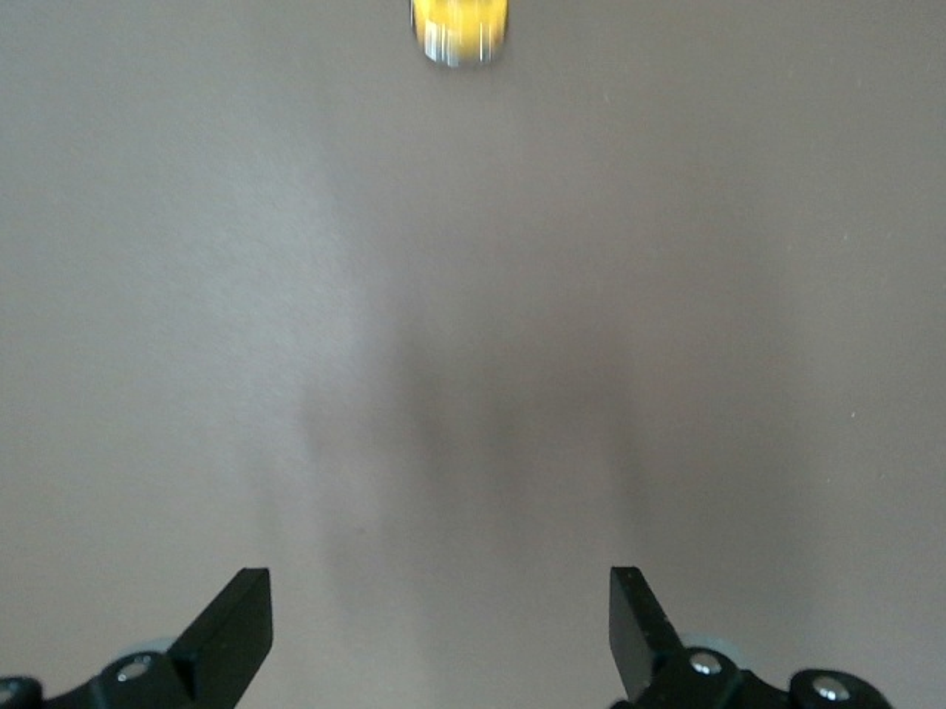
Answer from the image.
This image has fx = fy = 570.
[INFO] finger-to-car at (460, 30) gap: 23 centimeters.
